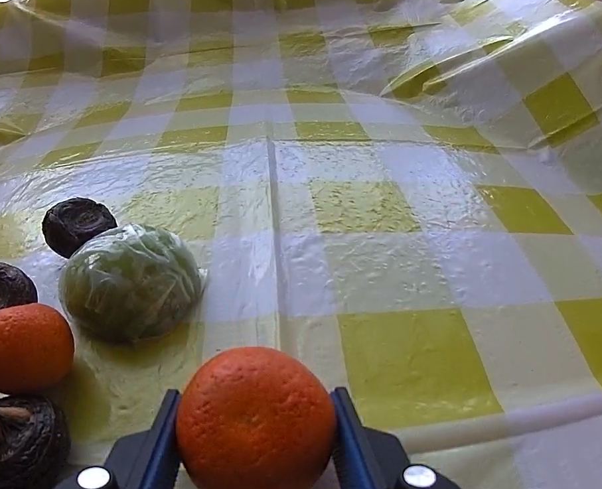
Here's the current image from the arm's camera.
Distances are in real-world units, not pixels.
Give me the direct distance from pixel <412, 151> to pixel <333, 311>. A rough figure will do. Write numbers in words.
eighteen centimetres
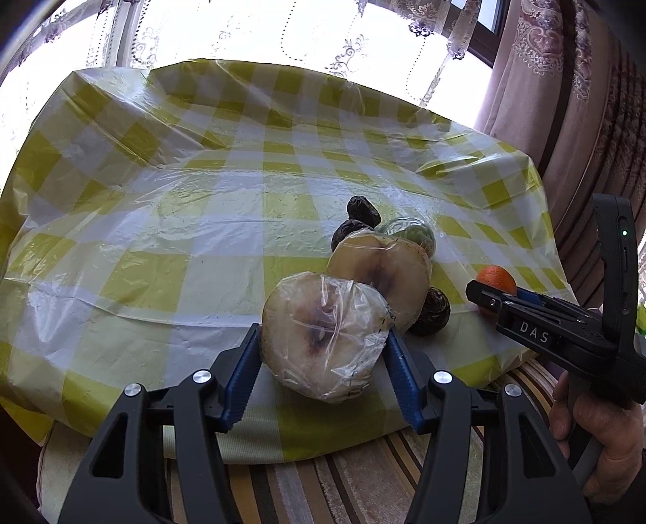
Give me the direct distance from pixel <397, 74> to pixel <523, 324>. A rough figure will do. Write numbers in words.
sixty-eight centimetres
